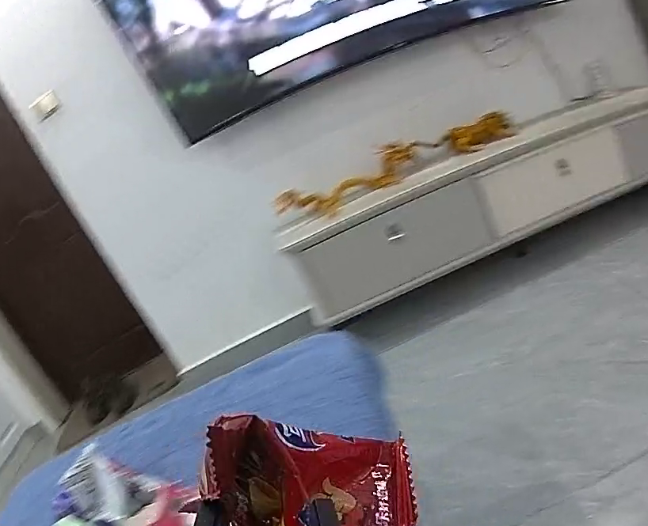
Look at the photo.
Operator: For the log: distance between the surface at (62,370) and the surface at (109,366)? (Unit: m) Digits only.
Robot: 0.29
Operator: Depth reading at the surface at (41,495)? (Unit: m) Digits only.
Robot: 0.55
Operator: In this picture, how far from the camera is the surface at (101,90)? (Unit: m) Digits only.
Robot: 1.52
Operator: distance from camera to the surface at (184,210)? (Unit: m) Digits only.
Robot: 1.66
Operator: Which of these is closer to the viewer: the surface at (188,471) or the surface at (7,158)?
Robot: surface at (188,471)
